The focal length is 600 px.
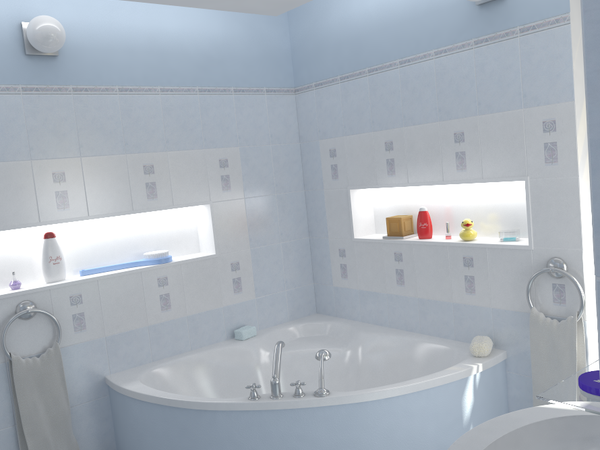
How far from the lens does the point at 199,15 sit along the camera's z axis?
3696mm

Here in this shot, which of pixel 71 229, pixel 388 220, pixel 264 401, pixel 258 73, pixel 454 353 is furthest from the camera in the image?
pixel 258 73

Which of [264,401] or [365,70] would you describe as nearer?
[264,401]

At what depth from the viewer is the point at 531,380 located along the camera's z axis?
9.79 ft

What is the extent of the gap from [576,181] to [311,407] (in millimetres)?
1578

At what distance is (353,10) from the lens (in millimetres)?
3613

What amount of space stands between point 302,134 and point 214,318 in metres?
1.39

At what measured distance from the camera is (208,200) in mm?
3749

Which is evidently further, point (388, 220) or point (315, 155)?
point (315, 155)

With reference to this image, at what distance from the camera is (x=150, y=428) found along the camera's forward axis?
9.96 feet

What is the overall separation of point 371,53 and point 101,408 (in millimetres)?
2554

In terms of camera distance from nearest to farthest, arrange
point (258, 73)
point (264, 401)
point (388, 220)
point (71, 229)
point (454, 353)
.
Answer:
point (264, 401), point (454, 353), point (71, 229), point (388, 220), point (258, 73)

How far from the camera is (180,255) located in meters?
3.84

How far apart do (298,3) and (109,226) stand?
1.69 meters

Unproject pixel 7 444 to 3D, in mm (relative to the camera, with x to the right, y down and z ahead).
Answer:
(-1482, 1113, 3056)

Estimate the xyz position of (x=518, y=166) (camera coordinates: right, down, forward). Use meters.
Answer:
(1.06, -0.28, 2.89)

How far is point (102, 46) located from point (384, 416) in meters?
2.45

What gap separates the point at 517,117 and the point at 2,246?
2722 millimetres

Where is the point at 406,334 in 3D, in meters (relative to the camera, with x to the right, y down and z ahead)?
(0.64, 0.65, 3.54)

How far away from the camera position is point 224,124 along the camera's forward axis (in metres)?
3.81

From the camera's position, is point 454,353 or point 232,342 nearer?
point 454,353

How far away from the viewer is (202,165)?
372cm

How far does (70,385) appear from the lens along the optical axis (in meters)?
3.24
